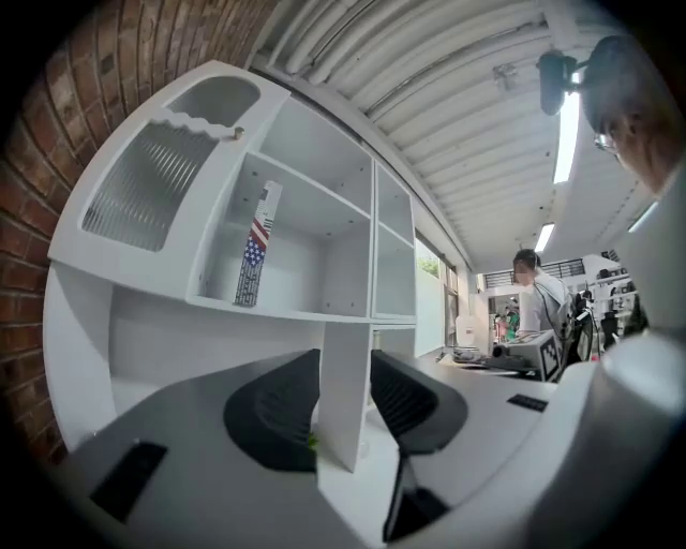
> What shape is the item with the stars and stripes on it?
Long, narrow and rectangular
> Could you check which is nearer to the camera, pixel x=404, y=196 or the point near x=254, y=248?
point near x=254, y=248
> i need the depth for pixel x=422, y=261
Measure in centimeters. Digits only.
261.4
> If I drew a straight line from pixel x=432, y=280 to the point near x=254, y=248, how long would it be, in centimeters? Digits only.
282.2
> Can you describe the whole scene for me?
A white cabinet with open compartments and a ribbed, see-through door stands next to a brick wall, and a tall narrow item with a stars-and-stripes pattern leans in one compartment. Black gripper fingers reach in from the bottom of the view. On the right, one person's face is close to the camera and another person stands farther back in a bright room with a white ceiling and strip lights.
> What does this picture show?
A fisheye view of a white shelving unit beside a brick wall, with dark gripper fingers in front of it and people in the room to the right.
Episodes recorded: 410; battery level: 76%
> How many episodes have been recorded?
410 episodes
